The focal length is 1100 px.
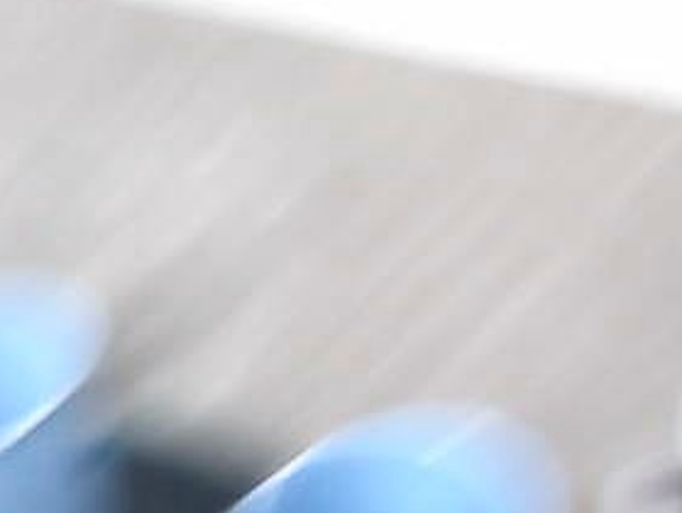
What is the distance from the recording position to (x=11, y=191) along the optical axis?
706 millimetres

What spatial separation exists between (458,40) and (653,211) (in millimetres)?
258

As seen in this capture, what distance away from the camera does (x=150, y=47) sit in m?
0.856

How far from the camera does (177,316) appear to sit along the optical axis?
1.906 feet

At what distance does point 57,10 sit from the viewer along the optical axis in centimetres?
92.7

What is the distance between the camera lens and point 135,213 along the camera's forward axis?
0.670 m

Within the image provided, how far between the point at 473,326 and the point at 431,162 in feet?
0.541

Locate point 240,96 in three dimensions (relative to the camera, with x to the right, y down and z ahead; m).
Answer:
(-0.066, -0.107, 0.777)

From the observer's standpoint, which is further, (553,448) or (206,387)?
(206,387)

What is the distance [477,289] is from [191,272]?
15.6 centimetres

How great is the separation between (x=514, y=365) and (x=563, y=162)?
18.9 cm

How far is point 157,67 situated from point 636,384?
467 mm

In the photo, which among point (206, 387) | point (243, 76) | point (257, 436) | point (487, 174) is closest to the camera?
point (257, 436)

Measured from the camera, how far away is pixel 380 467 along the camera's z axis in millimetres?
332

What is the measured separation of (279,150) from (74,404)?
36.1cm

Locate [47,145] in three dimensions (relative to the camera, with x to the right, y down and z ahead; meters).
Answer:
(-0.184, -0.069, 0.749)

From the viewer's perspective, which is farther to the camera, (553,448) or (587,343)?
(587,343)

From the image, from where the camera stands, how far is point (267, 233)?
63.6 centimetres

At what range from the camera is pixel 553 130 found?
0.692m

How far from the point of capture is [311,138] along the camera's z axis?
719mm

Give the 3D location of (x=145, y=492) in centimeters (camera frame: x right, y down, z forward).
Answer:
(-8.1, 10.0, 47.4)

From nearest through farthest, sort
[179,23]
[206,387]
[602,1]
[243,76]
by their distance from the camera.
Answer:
1. [206,387]
2. [602,1]
3. [243,76]
4. [179,23]

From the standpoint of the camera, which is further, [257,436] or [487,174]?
[487,174]
